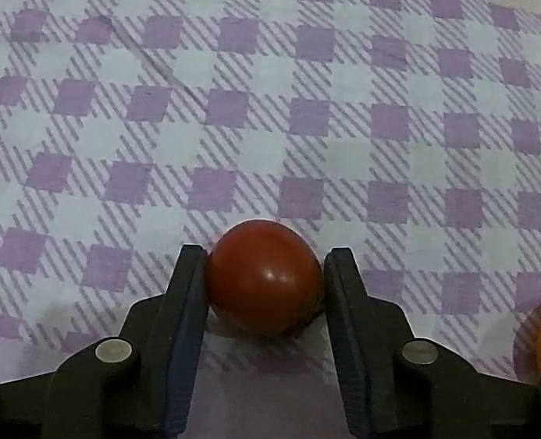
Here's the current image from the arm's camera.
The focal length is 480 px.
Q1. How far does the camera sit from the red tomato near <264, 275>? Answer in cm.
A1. 10.6 cm.

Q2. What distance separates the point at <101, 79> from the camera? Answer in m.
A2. 0.144 m.

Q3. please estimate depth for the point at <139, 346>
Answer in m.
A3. 0.086 m.

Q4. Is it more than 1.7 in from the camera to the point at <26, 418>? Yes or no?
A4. Yes.

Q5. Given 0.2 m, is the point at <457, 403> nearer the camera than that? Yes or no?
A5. Yes.

